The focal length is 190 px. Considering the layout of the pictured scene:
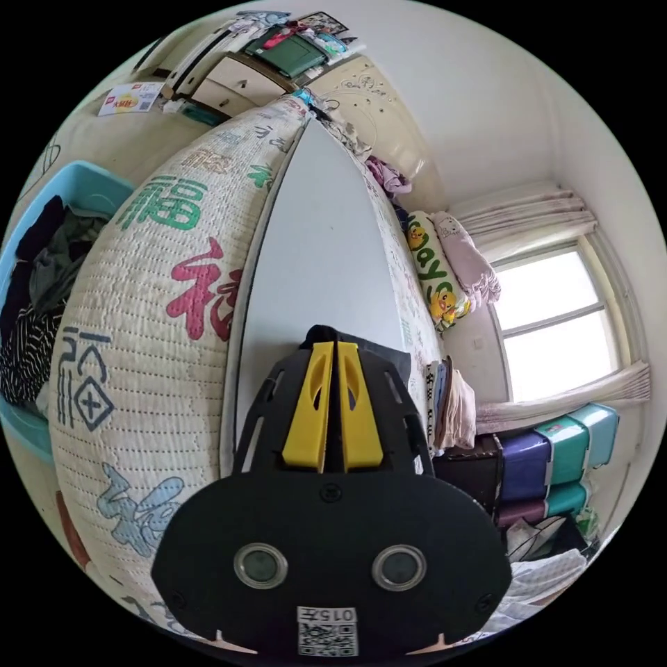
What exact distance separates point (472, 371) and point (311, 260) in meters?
1.740

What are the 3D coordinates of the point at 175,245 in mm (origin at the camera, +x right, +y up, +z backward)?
(-148, 87, -131)

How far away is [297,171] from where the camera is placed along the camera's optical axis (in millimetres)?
309

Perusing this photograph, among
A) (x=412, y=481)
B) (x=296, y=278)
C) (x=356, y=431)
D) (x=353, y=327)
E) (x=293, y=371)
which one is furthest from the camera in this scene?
(x=353, y=327)

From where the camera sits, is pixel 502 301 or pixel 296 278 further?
pixel 502 301

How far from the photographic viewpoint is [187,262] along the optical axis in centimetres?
14.1

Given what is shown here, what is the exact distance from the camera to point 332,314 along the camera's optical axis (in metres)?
0.285

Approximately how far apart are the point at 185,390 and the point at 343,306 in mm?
252

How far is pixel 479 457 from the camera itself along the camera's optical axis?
2.664 feet

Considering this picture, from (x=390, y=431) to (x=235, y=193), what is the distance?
0.308 meters

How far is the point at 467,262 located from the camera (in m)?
1.072

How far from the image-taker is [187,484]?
0.099 meters

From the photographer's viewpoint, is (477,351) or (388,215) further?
(477,351)

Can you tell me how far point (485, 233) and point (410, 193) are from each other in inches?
34.38

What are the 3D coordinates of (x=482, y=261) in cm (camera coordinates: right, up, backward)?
(97.9, 51.8, -101.1)

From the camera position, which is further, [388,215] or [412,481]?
[388,215]

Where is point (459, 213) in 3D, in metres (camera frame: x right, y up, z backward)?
(1.387, 1.403, -1.631)

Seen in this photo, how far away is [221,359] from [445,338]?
1.872 metres

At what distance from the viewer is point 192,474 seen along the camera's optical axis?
0.106m

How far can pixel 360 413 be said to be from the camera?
0.077 m

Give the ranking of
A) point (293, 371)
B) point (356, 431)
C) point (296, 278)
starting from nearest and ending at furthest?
point (356, 431)
point (293, 371)
point (296, 278)

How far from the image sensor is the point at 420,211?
139.7cm

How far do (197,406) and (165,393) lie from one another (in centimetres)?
2.9
